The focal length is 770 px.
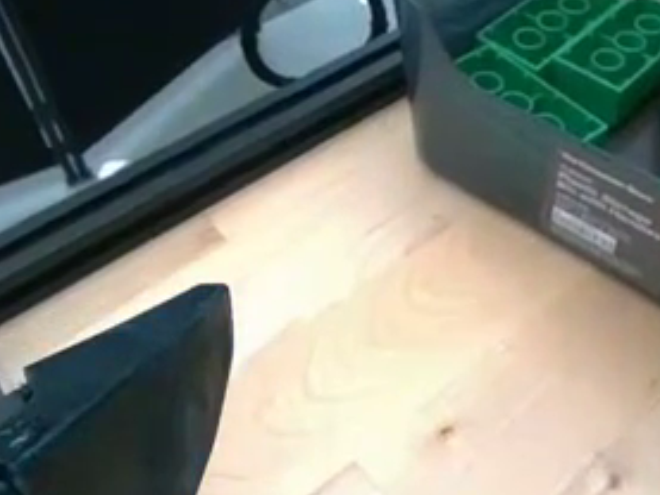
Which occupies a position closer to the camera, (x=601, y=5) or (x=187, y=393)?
(x=187, y=393)

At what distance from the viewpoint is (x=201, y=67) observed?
160.8cm

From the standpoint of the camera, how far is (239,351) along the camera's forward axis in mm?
259

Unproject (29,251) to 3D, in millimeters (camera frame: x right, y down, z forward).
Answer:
(-100, 1, 270)

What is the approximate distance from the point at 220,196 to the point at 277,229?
27mm

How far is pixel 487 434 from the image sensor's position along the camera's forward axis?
234 millimetres

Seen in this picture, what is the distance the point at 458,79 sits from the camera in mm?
249

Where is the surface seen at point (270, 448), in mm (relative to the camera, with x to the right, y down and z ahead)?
(-17, 60, 238)

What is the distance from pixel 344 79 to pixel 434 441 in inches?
6.02

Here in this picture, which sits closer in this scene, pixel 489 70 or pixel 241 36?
pixel 489 70

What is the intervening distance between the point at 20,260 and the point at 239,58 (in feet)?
4.612

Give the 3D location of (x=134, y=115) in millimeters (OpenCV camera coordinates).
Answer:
(-379, -262, 1549)

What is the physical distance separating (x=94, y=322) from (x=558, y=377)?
15.5 centimetres

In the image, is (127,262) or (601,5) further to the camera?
(601,5)

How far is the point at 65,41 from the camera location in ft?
4.433

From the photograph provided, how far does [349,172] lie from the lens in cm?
30.4

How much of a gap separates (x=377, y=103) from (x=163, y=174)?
0.092 m

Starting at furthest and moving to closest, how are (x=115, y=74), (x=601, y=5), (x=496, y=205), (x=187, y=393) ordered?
(x=115, y=74), (x=601, y=5), (x=496, y=205), (x=187, y=393)

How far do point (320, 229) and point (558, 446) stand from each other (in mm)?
114

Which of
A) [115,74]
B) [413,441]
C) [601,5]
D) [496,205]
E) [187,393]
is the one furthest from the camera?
[115,74]

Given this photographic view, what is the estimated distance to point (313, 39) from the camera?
1.578 m

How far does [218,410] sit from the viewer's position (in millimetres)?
104

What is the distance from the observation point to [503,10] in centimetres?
31.9
